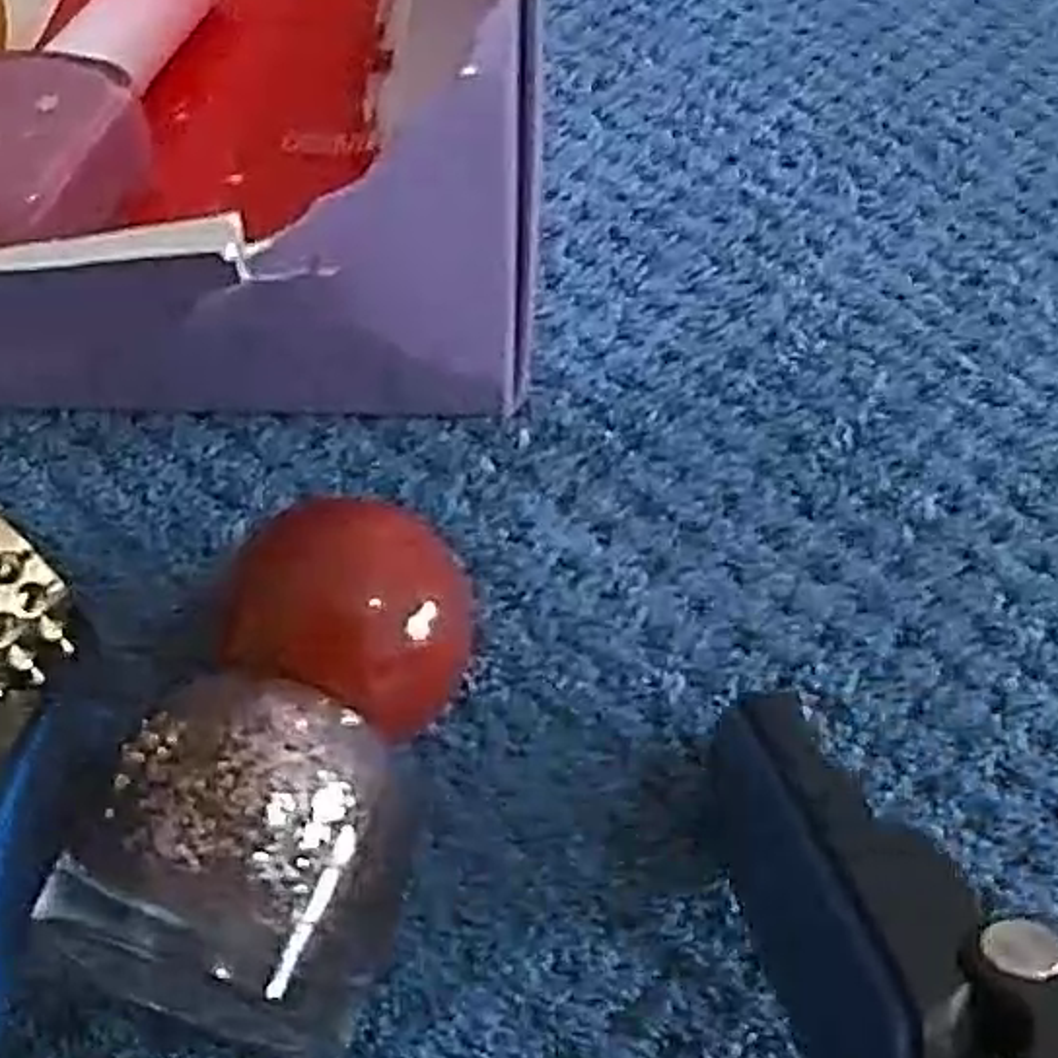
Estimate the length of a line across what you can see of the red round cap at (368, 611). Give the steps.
True size: about 2.6 cm
Edge pixels: (236, 556), (471, 654)
Size in pixels = sqrt((471 - 236)^2 + (654 - 556)^2) = 255 px
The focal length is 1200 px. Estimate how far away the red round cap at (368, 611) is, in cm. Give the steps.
Distance from the camera = focal length * true size / size in pixels = 1200 * 2.6 / 255 = 12.2 cm
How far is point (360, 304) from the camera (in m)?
0.133
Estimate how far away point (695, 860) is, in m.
0.118
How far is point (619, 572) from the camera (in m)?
0.140
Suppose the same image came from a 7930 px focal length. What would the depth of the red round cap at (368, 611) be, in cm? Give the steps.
Distance from the camera = focal length * true size / size in pixels = 7930 * 2.6 / 255 = 80.9 cm
